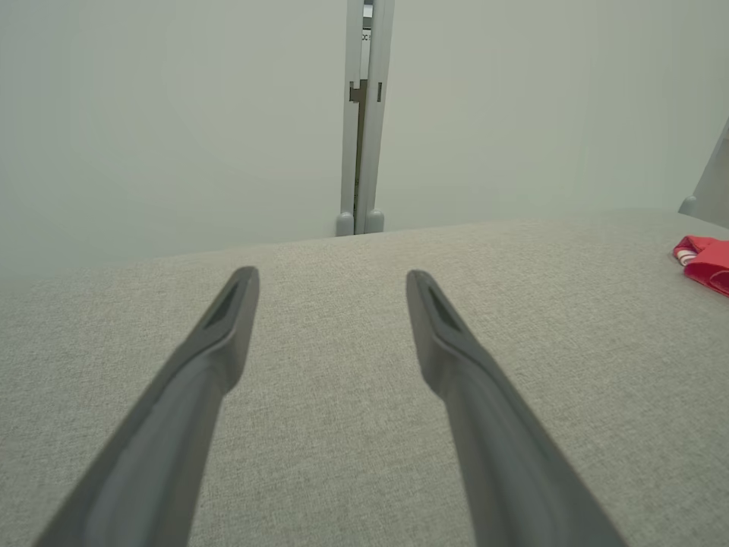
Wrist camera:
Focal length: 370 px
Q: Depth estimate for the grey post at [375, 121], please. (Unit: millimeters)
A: 742 millimeters
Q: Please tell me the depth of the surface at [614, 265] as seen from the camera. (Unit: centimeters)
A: 40.3 centimeters
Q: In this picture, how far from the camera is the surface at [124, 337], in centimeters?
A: 25.1 centimeters
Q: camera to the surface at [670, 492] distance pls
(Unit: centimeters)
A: 20.1 centimeters
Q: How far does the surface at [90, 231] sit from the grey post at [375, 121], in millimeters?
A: 592 millimeters
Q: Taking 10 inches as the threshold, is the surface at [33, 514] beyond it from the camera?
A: No
